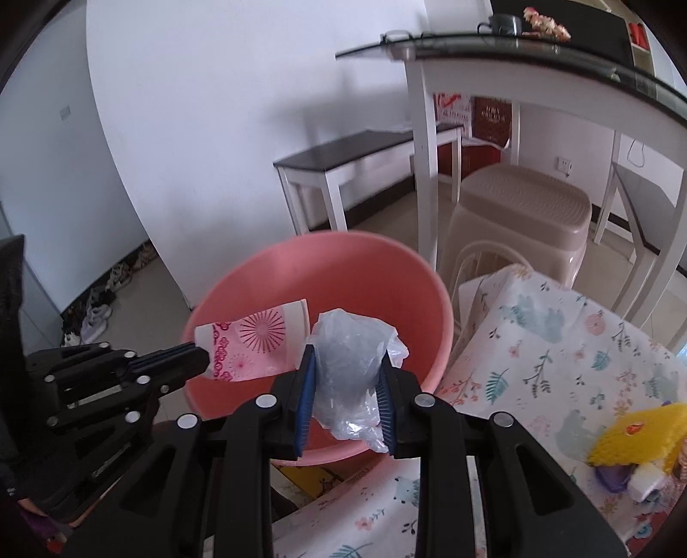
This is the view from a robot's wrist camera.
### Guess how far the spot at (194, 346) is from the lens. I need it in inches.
5.8 inches or so.

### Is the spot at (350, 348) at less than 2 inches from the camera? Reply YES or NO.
NO

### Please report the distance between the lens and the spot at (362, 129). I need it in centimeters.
Its depth is about 108.7 centimeters.

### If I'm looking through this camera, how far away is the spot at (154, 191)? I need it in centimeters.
63.8 centimeters, roughly.

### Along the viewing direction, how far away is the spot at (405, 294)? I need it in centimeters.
23.9 centimeters, roughly.

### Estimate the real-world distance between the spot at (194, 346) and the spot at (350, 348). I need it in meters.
Straight line: 0.106 meters.

